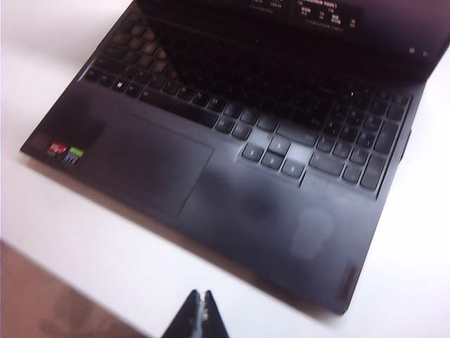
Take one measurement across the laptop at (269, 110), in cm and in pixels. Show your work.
Physical size ≈ 35.6 cm
Edges: (98, 45), (400, 160)
Size in the image = √((400 − 98)² + (160 − 45)²) = 323 px
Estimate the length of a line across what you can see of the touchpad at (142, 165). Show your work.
Physical size ≈ 8.0 cm
Edges: (129, 198), (159, 126)
Size in the image = √((159 − 129)² + (198 − 126)²) = 78 px
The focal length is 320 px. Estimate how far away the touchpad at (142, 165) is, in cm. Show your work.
Distance from the camera = focal length × physical size / size in the image = 320 × 8.0 / 78 = 32.8 cm
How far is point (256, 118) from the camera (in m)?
0.321
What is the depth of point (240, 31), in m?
0.368
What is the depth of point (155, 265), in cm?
29.9
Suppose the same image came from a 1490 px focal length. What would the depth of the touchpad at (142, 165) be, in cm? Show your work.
Distance from the camera = focal length × physical size / size in the image = 1490 × 8.0 / 78 = 152.8 cm
